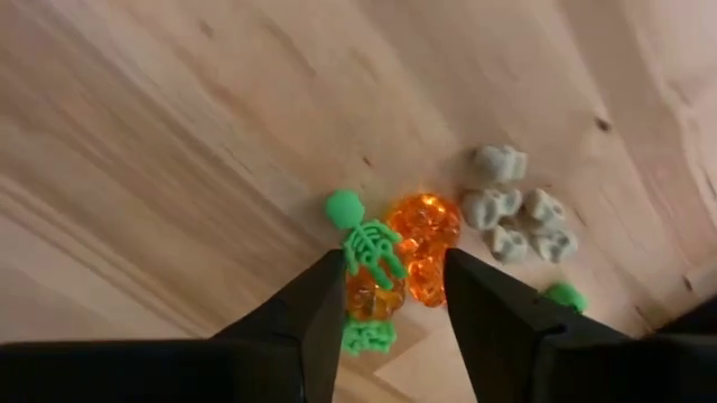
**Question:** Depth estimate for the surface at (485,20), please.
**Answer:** 9.8 cm

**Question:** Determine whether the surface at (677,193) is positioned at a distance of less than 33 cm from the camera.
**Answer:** Yes

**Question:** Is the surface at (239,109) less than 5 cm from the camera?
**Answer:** No

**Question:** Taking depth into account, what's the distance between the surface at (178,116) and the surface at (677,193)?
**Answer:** 17.1 cm

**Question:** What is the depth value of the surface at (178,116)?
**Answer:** 9.8 cm

